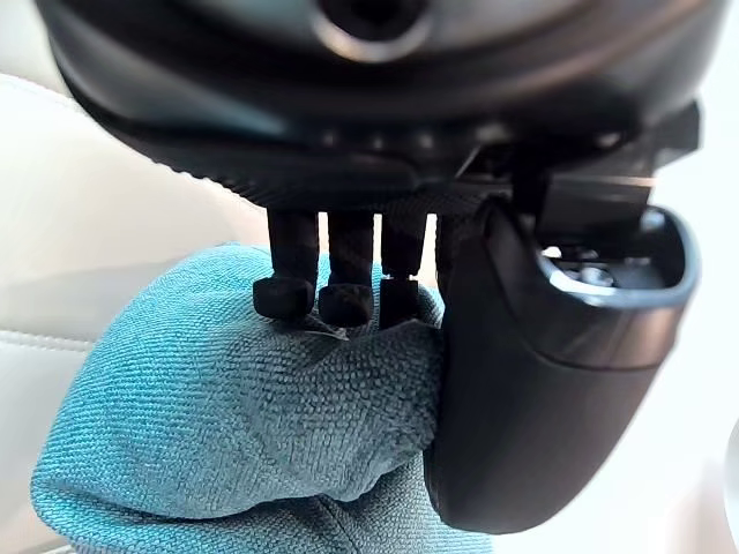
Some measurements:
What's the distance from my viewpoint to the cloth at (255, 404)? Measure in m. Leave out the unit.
0.072

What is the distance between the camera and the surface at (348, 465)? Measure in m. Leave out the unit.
0.070

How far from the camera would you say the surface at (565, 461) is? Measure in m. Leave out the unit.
0.055

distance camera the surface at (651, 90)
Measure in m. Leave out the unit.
0.045

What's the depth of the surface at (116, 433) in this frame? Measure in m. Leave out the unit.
0.082

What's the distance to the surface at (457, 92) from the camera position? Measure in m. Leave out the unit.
0.043

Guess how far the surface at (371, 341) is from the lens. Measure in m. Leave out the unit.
0.071

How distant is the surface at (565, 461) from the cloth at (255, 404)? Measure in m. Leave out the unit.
0.059

